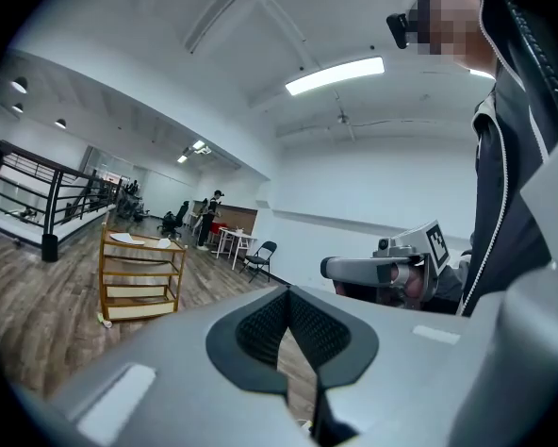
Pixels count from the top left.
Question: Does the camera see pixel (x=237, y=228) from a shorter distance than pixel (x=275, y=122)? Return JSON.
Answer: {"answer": false}

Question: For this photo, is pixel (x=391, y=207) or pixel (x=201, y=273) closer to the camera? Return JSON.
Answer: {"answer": "pixel (x=391, y=207)"}

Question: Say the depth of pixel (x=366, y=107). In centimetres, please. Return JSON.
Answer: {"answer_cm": 162}

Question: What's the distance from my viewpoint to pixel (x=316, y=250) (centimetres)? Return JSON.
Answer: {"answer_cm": 253}

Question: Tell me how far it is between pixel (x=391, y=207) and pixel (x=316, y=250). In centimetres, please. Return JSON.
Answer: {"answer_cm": 146}

